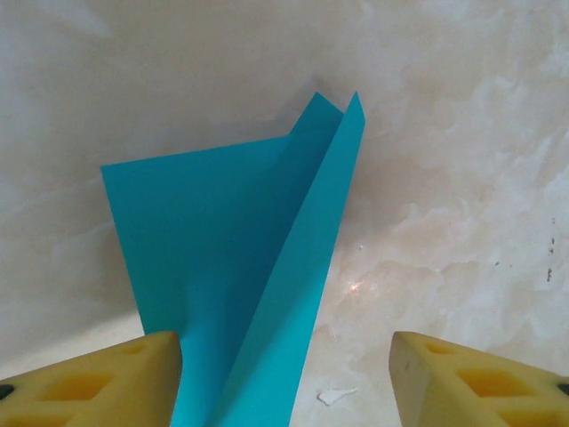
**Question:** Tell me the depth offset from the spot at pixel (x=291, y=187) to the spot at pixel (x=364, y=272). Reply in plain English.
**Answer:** Roughly 2.5 cm farther from the camera.

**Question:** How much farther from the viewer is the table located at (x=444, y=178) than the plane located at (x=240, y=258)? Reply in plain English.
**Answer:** About 3.0 cm further away.

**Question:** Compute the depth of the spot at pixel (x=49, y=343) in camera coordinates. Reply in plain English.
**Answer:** Estimated at 10.1 cm.

